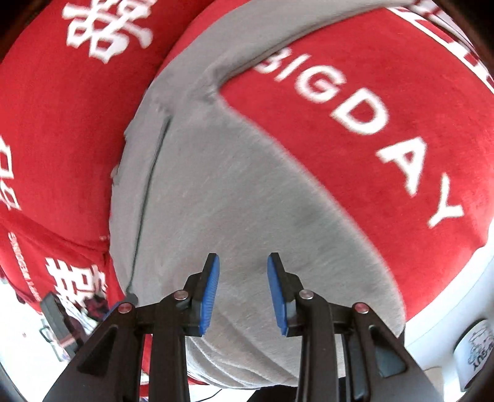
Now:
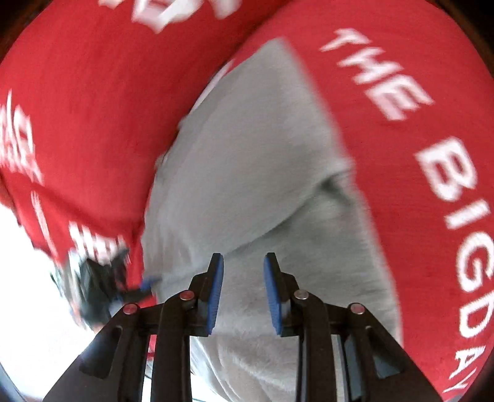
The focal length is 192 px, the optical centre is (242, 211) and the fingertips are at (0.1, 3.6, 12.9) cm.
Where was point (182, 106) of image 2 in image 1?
[126, 117]
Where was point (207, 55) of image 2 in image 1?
[139, 75]
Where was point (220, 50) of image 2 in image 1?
[148, 71]
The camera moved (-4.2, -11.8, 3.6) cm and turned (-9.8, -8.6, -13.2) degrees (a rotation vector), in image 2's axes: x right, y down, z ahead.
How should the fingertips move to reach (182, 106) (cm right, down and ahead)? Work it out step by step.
In image 1: (126, 117)
Lens distortion: too large to triangulate
Depth ≈ 24.0 cm
Right of the camera ≈ -8.7 cm
Down from the camera ≈ -15.4 cm
From the fingertips = (right, down, depth) - fingertips = (-8.7, -15.4, 24.0) - (0.1, 3.6, 12.9) = (-8.8, -19.0, 11.1) cm
If I closed now, would that point be between the fingertips? no
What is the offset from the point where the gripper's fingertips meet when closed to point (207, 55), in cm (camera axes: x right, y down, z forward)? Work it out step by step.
In image 1: (139, 75)
Lens distortion: too large to triangulate
Depth ≈ 17.5 cm
Right of the camera ≈ -4.3 cm
Down from the camera ≈ -19.2 cm
From the fingertips = (right, down, depth) - fingertips = (-4.3, -19.2, 17.5) - (0.1, 3.6, 12.9) = (-4.4, -22.8, 4.6) cm
If I closed now, would that point be between the fingertips? no
